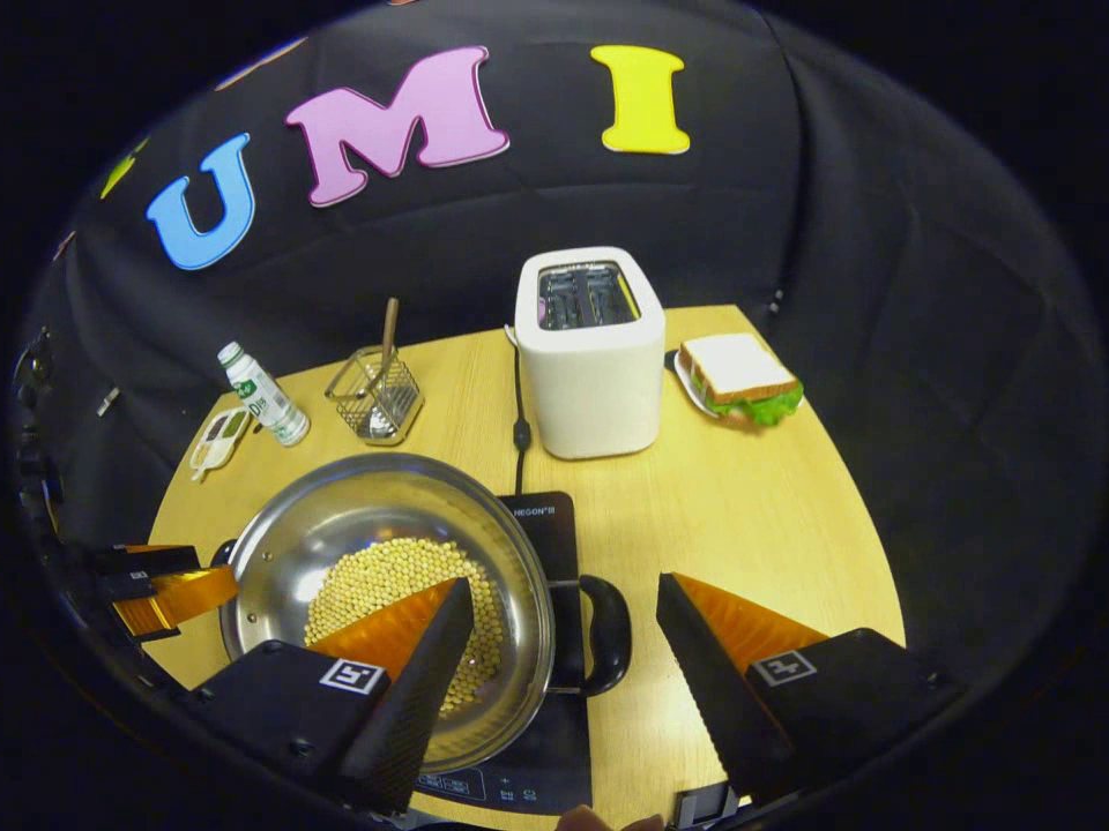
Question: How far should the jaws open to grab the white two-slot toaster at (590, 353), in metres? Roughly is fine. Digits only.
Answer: 0.11

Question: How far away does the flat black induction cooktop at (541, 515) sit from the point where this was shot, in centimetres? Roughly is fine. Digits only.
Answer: 29

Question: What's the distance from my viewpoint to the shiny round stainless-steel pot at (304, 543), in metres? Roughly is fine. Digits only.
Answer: 0.24

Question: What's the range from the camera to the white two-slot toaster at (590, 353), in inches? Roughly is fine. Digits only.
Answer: 10

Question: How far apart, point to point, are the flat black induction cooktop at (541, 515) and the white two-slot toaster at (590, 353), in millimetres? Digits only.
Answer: 150

